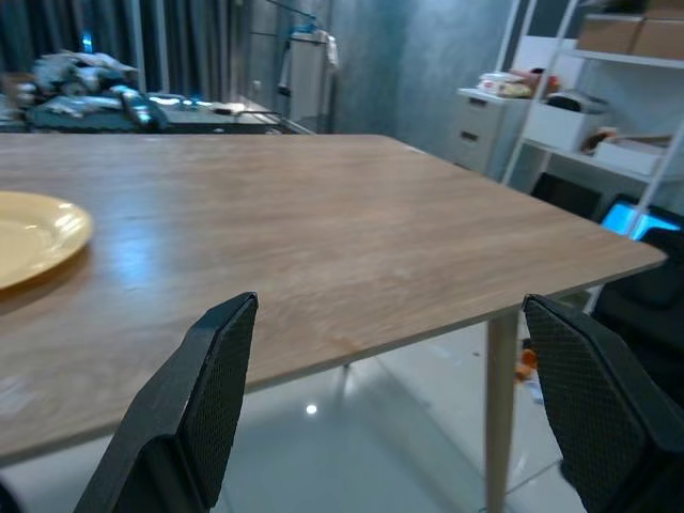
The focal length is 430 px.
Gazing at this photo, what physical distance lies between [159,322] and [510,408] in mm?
601

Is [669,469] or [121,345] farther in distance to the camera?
[121,345]

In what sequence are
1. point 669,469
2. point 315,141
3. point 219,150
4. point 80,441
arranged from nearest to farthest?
point 669,469 → point 80,441 → point 219,150 → point 315,141

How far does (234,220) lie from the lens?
1.573 ft

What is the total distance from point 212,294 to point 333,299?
0.098 m

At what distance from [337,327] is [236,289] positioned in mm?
92

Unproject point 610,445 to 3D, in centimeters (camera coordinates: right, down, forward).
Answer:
(4.6, 3.3, 7.4)

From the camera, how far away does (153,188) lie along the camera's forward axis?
0.533m

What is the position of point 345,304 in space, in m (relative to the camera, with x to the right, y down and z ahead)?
(0.004, 0.043, 0.354)

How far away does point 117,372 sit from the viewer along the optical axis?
258mm

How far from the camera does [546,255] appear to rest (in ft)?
1.653

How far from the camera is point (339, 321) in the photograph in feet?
1.088

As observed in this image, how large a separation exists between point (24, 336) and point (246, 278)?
0.519 feet

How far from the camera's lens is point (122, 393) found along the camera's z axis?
24.4 centimetres

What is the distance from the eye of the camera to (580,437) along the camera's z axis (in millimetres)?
83

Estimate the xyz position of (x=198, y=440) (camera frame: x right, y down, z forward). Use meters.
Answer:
(-0.023, 0.031, 0.070)

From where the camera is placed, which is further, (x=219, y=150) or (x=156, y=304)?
(x=219, y=150)

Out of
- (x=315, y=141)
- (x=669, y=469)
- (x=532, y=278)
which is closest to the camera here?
(x=669, y=469)

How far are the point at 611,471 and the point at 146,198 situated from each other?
51.6 cm

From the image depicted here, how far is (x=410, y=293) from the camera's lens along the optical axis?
38.4 cm

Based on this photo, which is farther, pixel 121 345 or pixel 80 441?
pixel 121 345

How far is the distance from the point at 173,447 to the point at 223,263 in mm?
335

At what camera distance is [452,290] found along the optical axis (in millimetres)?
400
